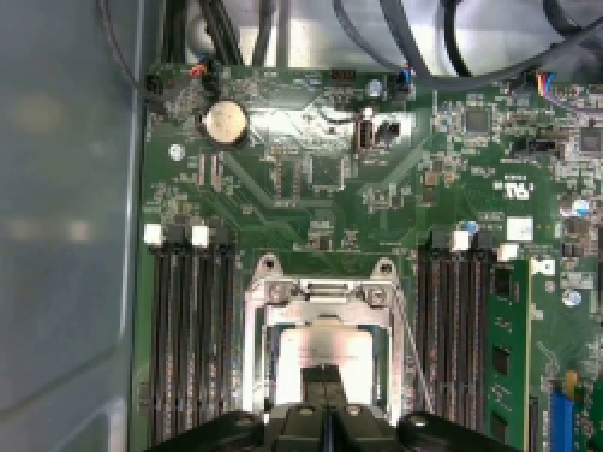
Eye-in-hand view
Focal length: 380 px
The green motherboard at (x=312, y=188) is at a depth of 18 cm.
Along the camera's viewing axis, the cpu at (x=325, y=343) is 17 cm out.
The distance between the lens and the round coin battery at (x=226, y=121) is 17 cm.
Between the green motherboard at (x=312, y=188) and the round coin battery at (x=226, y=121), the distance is 5 cm.
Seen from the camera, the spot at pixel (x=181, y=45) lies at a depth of 20 cm.
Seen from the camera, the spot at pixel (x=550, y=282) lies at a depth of 18 cm.
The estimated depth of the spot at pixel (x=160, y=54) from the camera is 19 cm.
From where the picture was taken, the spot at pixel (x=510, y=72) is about 18 cm away.
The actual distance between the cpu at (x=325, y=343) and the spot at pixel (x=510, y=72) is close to 15 cm.
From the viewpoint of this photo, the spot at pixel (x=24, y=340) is 11 cm away.
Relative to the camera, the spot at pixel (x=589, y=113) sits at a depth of 17 cm.
